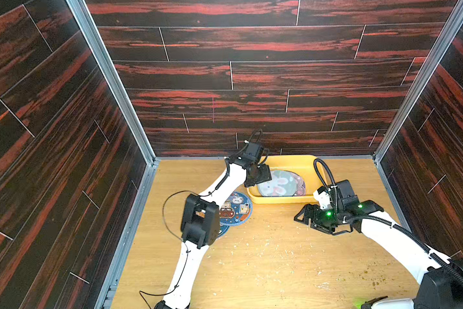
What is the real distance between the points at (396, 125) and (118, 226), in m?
1.284
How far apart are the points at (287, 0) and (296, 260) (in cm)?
85.9
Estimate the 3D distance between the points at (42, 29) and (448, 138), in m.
1.252
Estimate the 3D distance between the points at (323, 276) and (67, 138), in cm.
94.9
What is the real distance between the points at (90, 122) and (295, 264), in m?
0.879
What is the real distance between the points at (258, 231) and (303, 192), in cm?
27.2
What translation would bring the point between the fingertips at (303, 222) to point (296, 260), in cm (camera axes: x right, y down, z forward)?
-1.7, 14.9, 4.4
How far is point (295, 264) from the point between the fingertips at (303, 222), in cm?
16.7
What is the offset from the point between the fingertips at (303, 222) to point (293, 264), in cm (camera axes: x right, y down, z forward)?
-2.8, 16.2, 3.3
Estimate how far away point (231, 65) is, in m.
0.872
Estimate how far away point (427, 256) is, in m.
0.459
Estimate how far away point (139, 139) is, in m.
1.131
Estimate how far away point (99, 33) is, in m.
0.805
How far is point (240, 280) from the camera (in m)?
0.842
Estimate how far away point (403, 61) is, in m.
0.873
